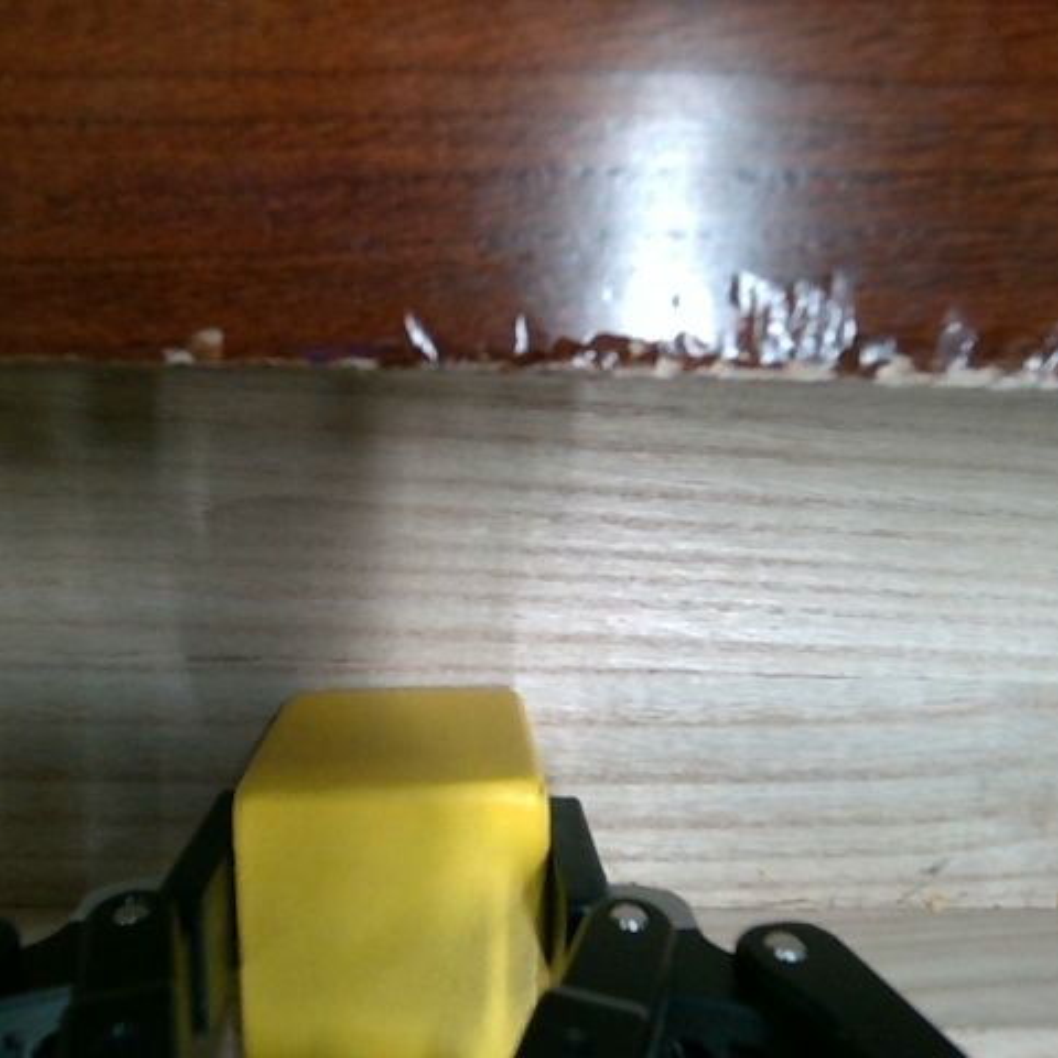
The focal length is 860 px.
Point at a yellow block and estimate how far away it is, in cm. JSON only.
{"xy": [391, 805], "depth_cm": 13.2}
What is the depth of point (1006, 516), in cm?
18.1
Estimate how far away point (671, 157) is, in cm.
8.6
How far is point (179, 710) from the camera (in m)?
0.175
